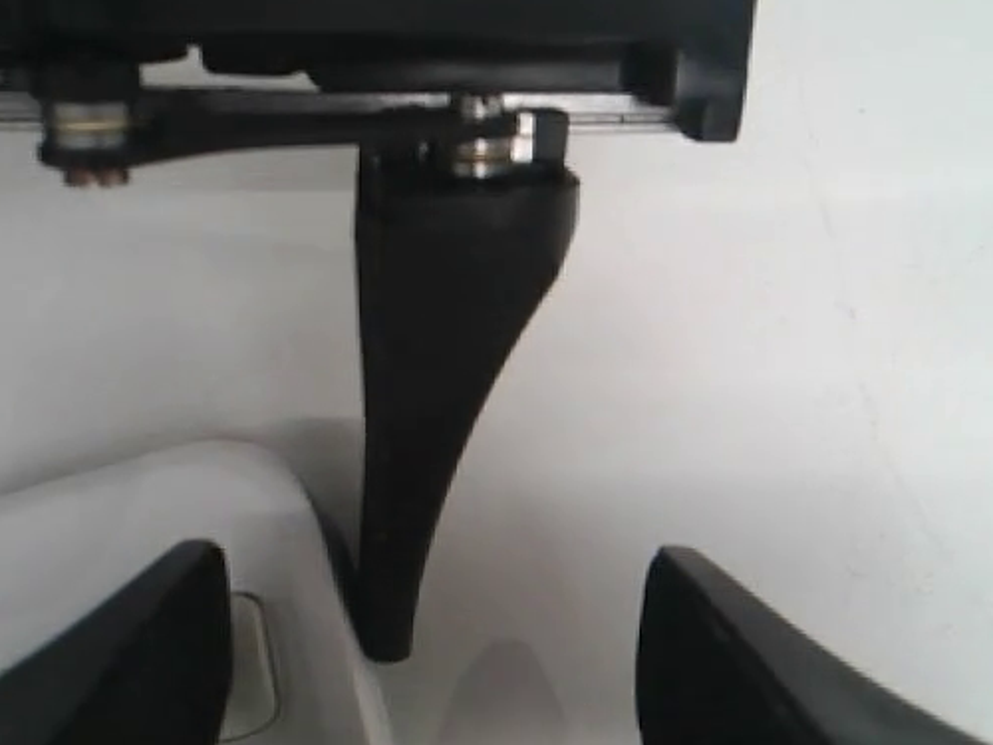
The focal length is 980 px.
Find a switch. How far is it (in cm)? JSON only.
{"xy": [253, 662], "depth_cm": 12.5}
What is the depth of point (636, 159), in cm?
17.3
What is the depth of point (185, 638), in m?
0.102
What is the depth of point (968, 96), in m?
0.170
